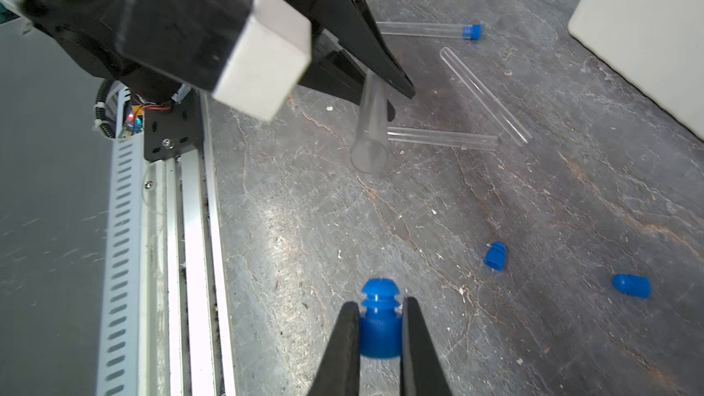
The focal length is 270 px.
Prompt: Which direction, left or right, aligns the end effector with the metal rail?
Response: Left.

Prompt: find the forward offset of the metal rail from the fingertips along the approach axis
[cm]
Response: 14.8 cm.

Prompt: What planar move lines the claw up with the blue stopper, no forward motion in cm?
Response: 0.2 cm to the right, 0.7 cm up.

